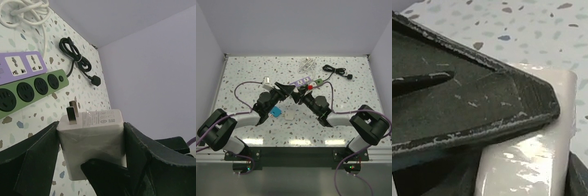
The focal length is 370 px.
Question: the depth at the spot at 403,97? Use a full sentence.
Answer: The distance from the camera to the spot at 403,97 is 4.6 inches.

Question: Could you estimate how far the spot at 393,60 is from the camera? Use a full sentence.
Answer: The spot at 393,60 has a depth from the camera of 4.8 inches.

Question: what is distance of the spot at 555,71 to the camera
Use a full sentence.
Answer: The camera is separated from the spot at 555,71 by 5.1 inches.

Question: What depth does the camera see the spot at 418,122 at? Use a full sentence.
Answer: From the viewpoint of this photo, the spot at 418,122 is 4.5 inches away.

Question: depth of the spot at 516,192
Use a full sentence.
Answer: The z-distance from the camera to the spot at 516,192 is 4.4 inches.

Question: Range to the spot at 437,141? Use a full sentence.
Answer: The range from the camera to the spot at 437,141 is 4.3 inches.

